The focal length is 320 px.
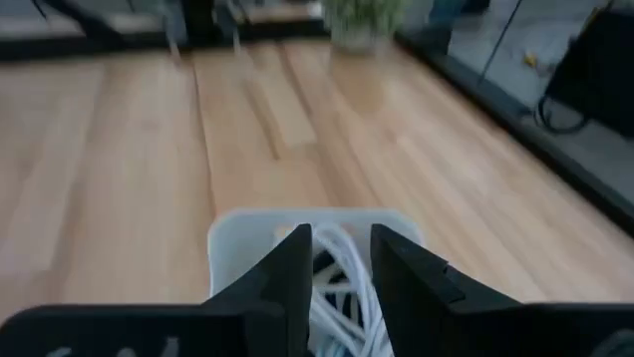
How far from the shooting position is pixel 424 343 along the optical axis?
0.221 ft

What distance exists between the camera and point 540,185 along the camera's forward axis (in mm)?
376

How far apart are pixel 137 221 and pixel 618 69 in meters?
2.556

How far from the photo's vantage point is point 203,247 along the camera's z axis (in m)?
0.288

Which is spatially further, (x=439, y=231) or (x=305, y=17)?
(x=305, y=17)

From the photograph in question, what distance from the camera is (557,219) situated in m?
0.341

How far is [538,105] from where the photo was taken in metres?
2.151

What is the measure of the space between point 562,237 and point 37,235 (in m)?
0.501

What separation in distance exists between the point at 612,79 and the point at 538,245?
229.3cm

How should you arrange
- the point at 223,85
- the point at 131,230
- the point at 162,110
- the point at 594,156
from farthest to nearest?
1. the point at 594,156
2. the point at 223,85
3. the point at 162,110
4. the point at 131,230

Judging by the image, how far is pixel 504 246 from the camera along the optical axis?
1.020 ft

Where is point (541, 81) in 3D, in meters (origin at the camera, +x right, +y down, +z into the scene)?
(1.739, -0.752, 2.495)

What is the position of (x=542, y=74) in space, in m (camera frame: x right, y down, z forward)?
(1.814, -0.838, 2.591)

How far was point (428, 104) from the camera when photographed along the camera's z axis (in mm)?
487

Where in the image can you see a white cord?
(342, 288)

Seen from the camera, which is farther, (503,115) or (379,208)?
(503,115)

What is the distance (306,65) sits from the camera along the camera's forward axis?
555mm

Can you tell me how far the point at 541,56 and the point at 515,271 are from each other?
3.307 m
